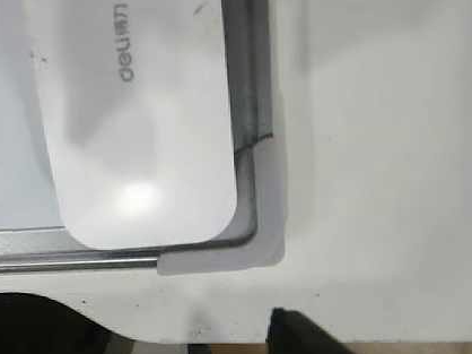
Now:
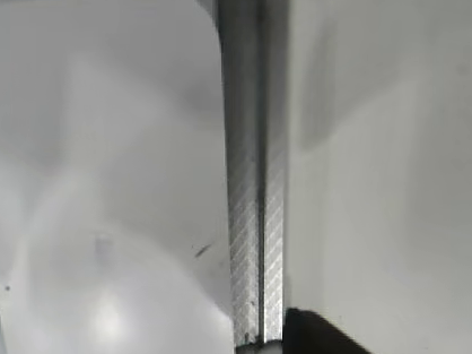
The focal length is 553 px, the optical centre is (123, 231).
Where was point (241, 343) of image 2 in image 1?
[240, 144]
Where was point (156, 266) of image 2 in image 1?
[162, 25]
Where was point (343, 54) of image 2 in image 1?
out of view
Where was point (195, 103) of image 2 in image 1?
out of view
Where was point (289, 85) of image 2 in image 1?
out of view
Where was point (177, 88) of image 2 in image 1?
out of view
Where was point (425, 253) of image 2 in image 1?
[391, 65]
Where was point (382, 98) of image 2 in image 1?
out of view
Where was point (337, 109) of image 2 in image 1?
out of view
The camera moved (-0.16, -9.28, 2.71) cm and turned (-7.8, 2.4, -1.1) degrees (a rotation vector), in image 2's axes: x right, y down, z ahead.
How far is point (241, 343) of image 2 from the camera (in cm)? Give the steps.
In image 1: (240, 144)
Lens distortion: small
With the camera's turn undone = (240, 144) rotated by (7.8, -2.4, 1.1) degrees = (222, 68)
Shift in y = 68 - 343 = -275 px
Pixels from centre = 68 - 231 = -163 px
Depth = (focal length * move down - pixels from centre * move ahead) / shift = (553 * (-9.28) - (-163) * 2.71) / (-275) = (-5131.84 - (-441.73)) / (-275) = -4690.11 / (-275) = 17.1 cm
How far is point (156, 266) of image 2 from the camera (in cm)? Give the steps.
In image 1: (162, 25)
Lens distortion: small
With the camera's turn undone = (162, 25) rotated by (7.8, -2.4, 1.1) degrees = (145, -65)
Shift in y = -65 - 266 = -331 px
Pixels from centre = -65 - 231 = -296 px
Depth = (focal length * move down - pixels from centre * move ahead) / shift = (553 * (-9.28) - (-296) * 2.71) / (-331) = (-5131.84 - (-802.16)) / (-331) = -4329.68 / (-331) = 13.1 cm
